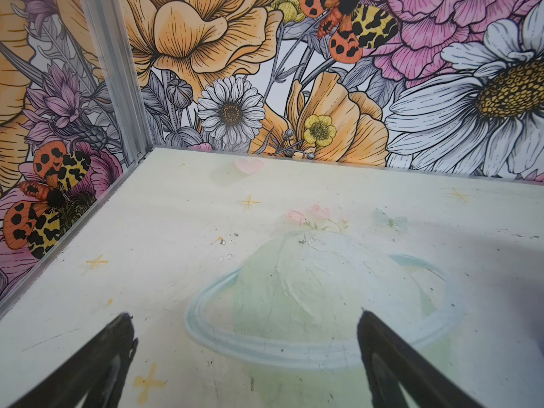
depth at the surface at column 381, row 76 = 38.5 centimetres
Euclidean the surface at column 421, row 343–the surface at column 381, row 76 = 35.1 centimetres
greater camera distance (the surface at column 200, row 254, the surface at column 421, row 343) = the surface at column 200, row 254
